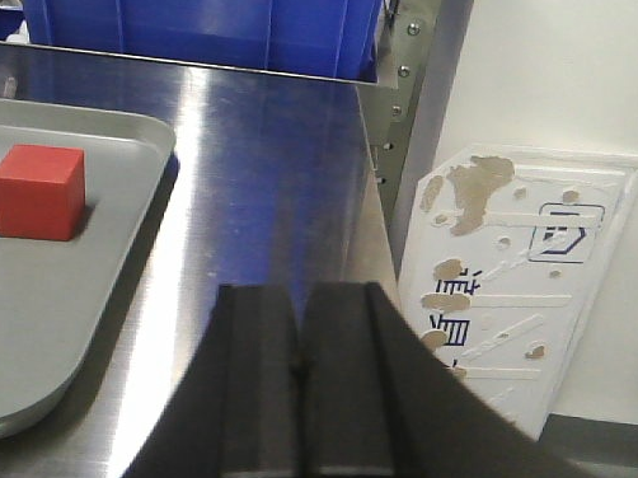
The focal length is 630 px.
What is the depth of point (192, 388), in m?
0.09
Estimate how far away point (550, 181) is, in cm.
87.3
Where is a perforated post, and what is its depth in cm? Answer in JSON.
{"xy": [426, 26], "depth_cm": 69.7}
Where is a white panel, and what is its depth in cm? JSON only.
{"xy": [528, 268], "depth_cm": 92.8}
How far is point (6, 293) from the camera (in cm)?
28.1
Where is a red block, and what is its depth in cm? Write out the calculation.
Position in the image: (38, 192)
Edge pixels: (34, 239), (40, 145)
Size in the image = sqrt((40 - 34)^2 + (239 - 145)^2) = 94 px
Real size: about 4.7 cm
Distance from the camera = focal length * real size / size in the image = 630 * 4.7 / 94 = 31.5 cm
